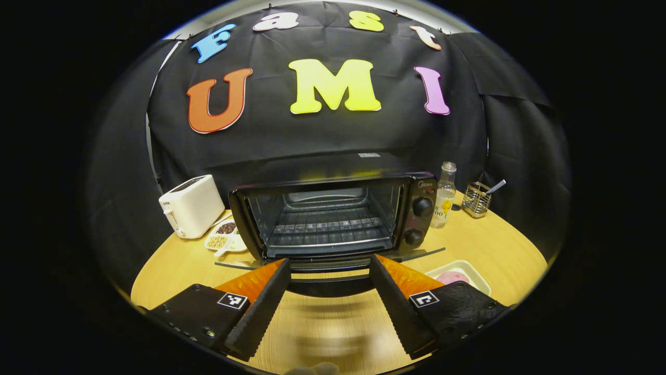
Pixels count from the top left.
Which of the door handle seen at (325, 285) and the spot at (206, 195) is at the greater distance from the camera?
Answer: The spot at (206, 195).
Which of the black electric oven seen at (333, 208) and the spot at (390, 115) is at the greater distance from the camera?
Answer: The spot at (390, 115).
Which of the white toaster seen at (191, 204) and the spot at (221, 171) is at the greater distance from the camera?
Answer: The spot at (221, 171).
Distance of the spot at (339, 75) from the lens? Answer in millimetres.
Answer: 481 mm.
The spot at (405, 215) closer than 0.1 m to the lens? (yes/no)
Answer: No.
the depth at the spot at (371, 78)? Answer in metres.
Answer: 0.495 m.
